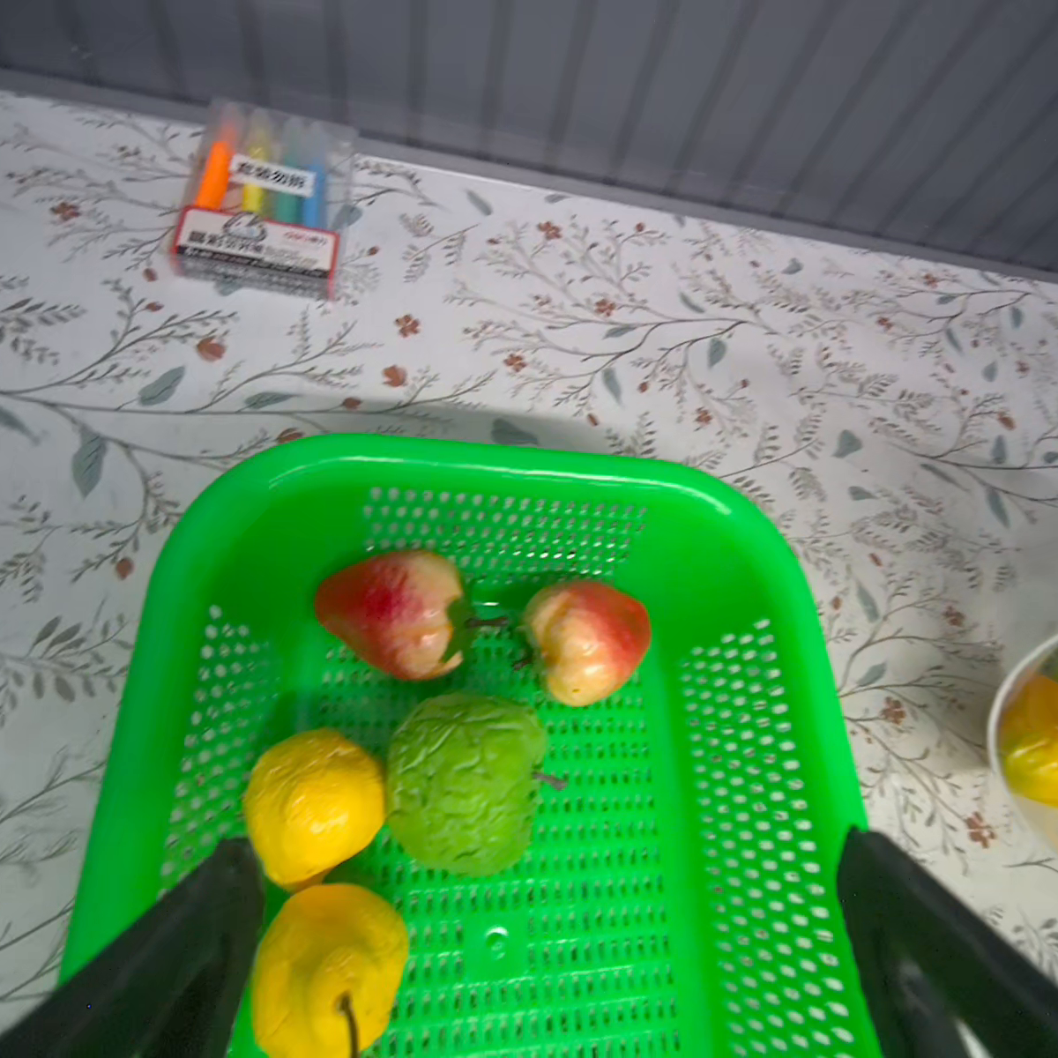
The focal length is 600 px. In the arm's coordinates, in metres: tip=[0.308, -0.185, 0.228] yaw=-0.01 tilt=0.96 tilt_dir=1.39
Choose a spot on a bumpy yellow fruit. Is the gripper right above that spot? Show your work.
Bumpy yellow fruit: at (318, 780)
Going straight down, the gripper lands at: (448, 861)
Gap right in the picture ~ -0.052 m
Gap up in the picture ~ 0.026 m
Picture right, in the arm's axes = (cos(yaw), sin(yaw)) = (cos(-0.01), sin(-0.01)) = (1.000, -0.010)
Picture up, in the arm's axes = (-sin(yaw), cos(yaw)) = (0.010, 1.000)
Move = gap right * picture right + gap up * picture up = -0.052 * (1.000, -0.010) + 0.026 * (0.010, 1.000) = (-0.052, 0.027) m
Goal = tip + move = (0.308, -0.185) + (-0.052, 0.027) = (0.256, -0.158) m
Distance to move = sqrt((-0.052)**2 + 0.027**2) = 0.059 m
Lined up (within 0.02 m)? 0.059 >= 0.02, so no
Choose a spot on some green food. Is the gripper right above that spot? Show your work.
Green food: at (465, 755)
Going straight down, the gripper lands at: (448, 861)
Gap right in the picture ~ 0.003 m
Gap up in the picture ~ 0.034 m
Picture right, in the arm's axes = (cos(yaw), sin(yaw)) = (cos(-0.01), sin(-0.01)) = (1.000, -0.010)
Picture up, in the arm's axes = (-sin(yaw), cos(yaw)) = (0.010, 1.000)
Move = gap right * picture right + gap up * picture up = 0.003 * (1.000, -0.010) + 0.034 * (0.010, 1.000) = (0.003, 0.034) m
Goal = tip + move = (0.308, -0.185) + (0.003, 0.034) = (0.311, -0.151) m
Distance to move = sqrt(0.003**2 + 0.034**2) = 0.034 m
Lined up (within 0.02 m)? 0.034 >= 0.02, so no
